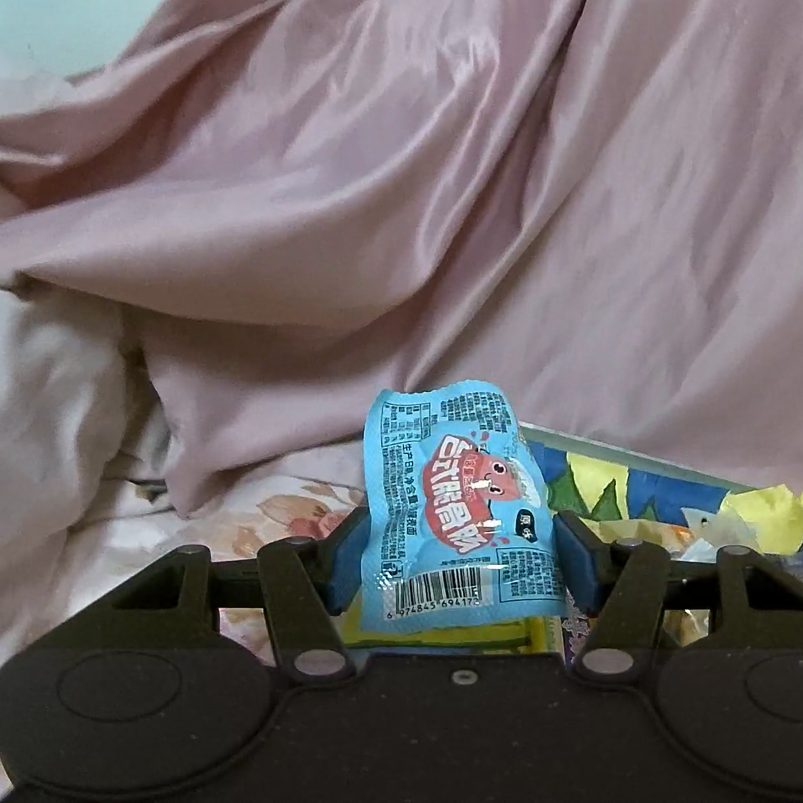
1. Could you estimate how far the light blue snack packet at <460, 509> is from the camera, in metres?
0.138
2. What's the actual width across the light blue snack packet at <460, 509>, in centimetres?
5.1
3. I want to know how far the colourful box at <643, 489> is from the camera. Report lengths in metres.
0.382
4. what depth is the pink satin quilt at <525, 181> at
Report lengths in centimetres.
32.2
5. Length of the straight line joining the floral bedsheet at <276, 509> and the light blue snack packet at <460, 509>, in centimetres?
17.0
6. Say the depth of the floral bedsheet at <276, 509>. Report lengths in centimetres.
26.6
